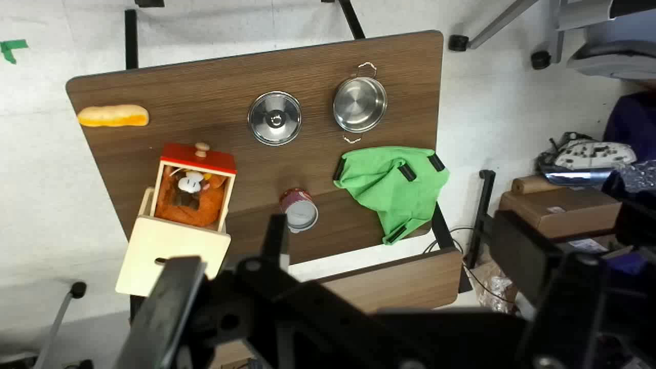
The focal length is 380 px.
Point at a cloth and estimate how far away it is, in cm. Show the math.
Pixel: (402, 199)
Edges: (364, 206), (431, 149)
Size in pixels = sqrt((431 - 364)^2 + (206 - 149)^2) = 88 px
True size ≈ 17.9 cm
Distance from the camera = focal length * true size / size in pixels = 380 * 17.9 / 88 = 77.3 cm
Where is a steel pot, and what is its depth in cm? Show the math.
Pixel: (361, 95)
Edges: (340, 84), (378, 121)
Size in pixels = sqrt((378 - 340)^2 + (121 - 84)^2) = 53 px
True size ≈ 10.2 cm
Distance from the camera = focal length * true size / size in pixels = 380 * 10.2 / 53 = 73.1 cm
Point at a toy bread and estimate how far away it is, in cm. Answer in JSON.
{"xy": [115, 116], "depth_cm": 59.2}
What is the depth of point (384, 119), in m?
0.720
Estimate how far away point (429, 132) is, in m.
0.755
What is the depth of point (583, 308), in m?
0.088
